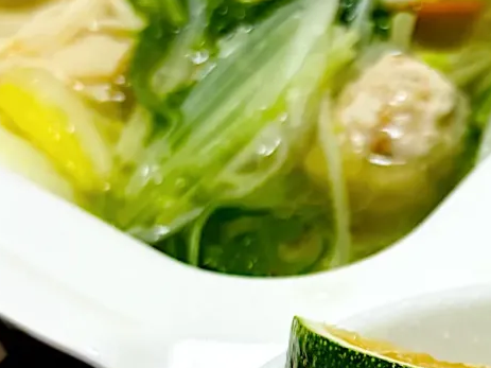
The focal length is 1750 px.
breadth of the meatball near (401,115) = 2.8 cm
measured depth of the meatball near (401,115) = 37.3 cm
